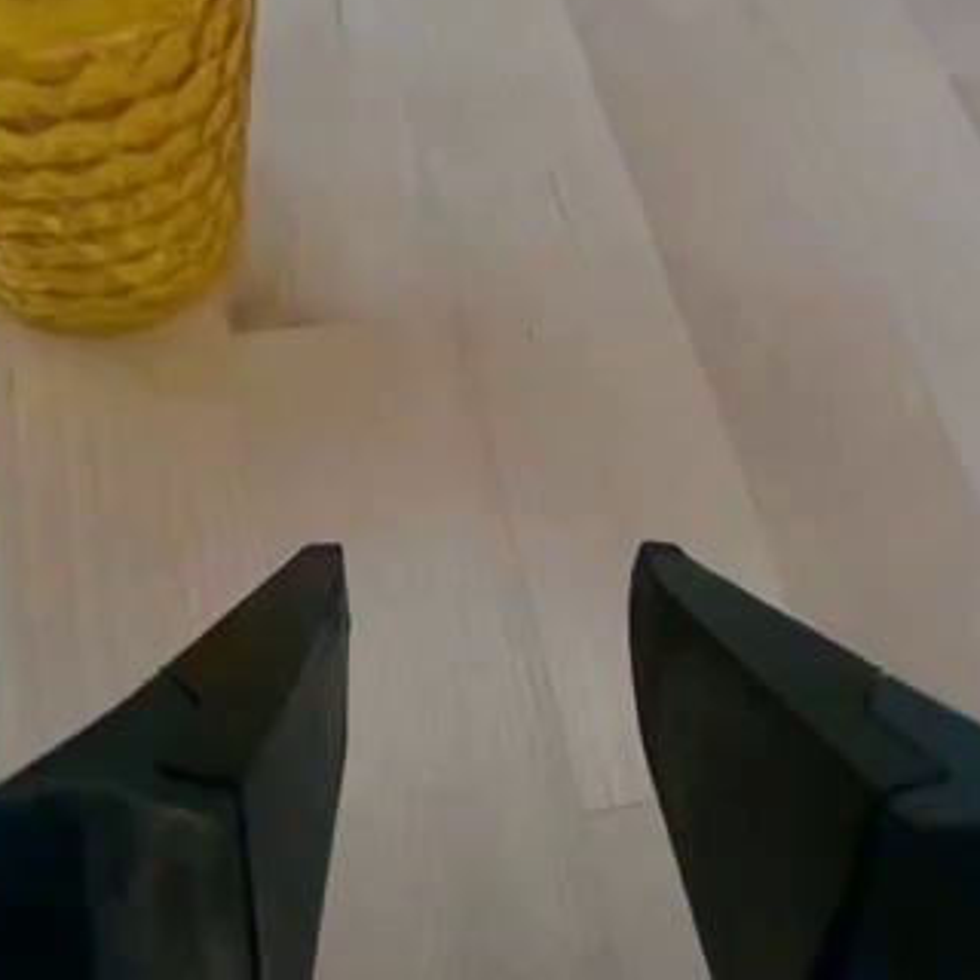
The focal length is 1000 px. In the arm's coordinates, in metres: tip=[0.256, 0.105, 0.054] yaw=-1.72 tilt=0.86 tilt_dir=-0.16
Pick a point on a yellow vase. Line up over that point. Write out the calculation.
Yellow vase: pixel (19, 10)
Going straight down, the gripper lands at: (459, 732)
Offset right in the picture ≈ -0.061 m
Offset up in the picture ≈ 0.074 m
Picture right, in the arm's axes = (cos(yaw), sin(yaw)) = (cos(-1.72), sin(-1.72)) = (-0.149, -0.989)
Picture up, in the arm's axes = (-sin(yaw), cos(yaw)) = (0.989, -0.149)
Move = offset right × picture right + offset up × picture up = -0.061 × (-0.149, -0.989) + 0.074 × (0.989, -0.149) = (0.082, 0.049) m
Target = tip + move = (0.256, 0.105) + (0.082, 0.049) = (0.338, 0.154) m
Length of the move = √(0.082² + 0.049²) = 0.096 m
Lined up already (within 0.02 m)? 0.096 ≥ 0.02, so no
